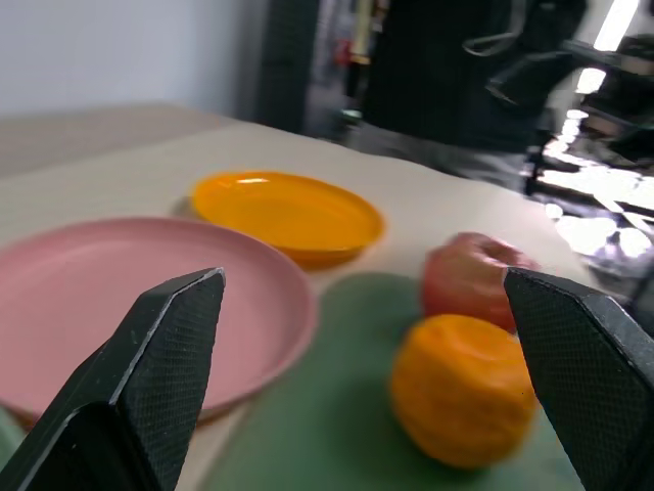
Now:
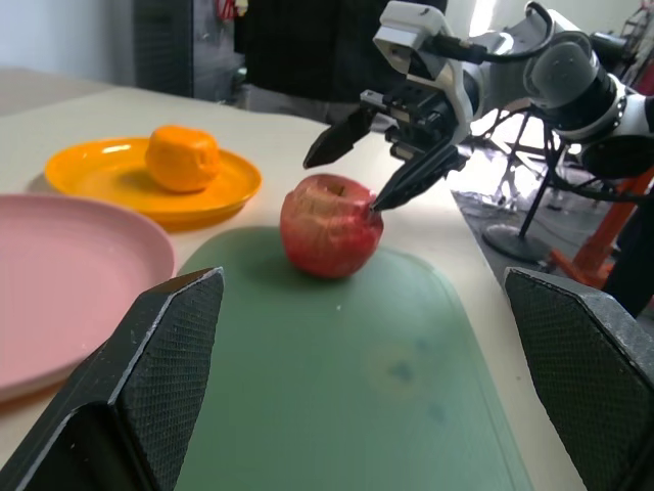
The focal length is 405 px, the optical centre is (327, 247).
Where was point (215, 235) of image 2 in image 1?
[342, 278]
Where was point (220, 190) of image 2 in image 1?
[343, 233]
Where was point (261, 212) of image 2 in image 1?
[386, 258]
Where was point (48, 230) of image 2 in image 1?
[194, 256]
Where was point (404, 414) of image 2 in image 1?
out of view
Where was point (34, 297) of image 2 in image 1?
hidden
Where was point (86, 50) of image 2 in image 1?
[217, 88]
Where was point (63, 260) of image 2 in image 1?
hidden
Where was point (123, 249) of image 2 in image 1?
[261, 283]
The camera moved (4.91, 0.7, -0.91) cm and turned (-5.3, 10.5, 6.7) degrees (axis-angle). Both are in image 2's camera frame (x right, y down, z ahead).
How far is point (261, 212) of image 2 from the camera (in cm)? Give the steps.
In image 1: (386, 258)
Lens distortion: small
With the camera's turn undone = (386, 258) rotated by (5.3, -10.5, -6.7) degrees = (310, 218)
Parallax in x = 310 - 261 = 49 px
Pixels from centre = 310 - 327 = -17 px
Depth = (focal length * move right - pixels from centre * move ahead) / parallax = (405 * 4.91 - (-17) * (-0.91)) / 49 = (1988.55 - 15.47) / 49 = 1973.08 / 49 = 40.3 cm
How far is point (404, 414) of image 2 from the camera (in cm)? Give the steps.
In image 1: out of view, so can't triangulate
Estimated depth ~ 21.3 cm
